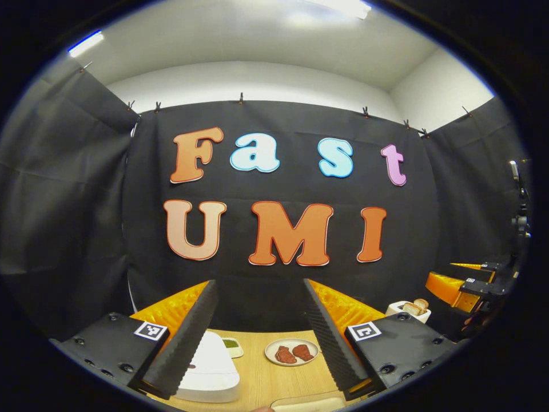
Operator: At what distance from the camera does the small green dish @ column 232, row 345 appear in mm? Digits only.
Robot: 516
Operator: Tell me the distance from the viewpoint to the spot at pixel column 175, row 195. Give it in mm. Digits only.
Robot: 810
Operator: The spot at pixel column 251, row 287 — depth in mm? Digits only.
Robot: 747
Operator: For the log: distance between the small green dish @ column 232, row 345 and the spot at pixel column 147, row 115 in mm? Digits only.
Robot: 1525
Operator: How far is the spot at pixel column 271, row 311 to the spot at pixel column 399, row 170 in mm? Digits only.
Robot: 1068
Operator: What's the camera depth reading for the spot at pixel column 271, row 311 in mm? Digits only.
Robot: 733
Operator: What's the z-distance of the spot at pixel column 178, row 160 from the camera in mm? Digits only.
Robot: 834
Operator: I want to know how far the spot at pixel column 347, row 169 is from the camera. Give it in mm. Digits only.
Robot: 832
